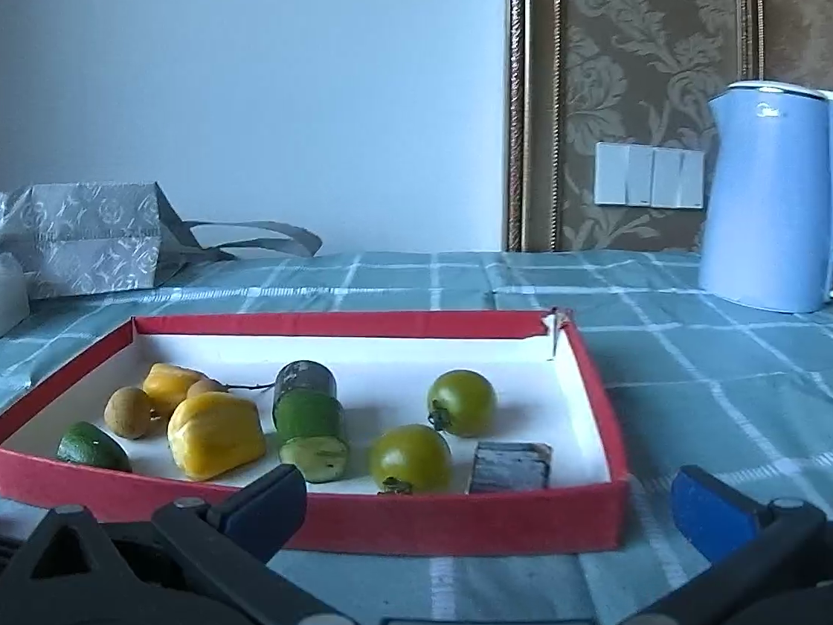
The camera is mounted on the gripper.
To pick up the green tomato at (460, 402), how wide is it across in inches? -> about 1.3 in
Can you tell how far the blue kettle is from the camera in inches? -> about 19.5 in
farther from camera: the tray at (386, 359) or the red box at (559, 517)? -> the tray
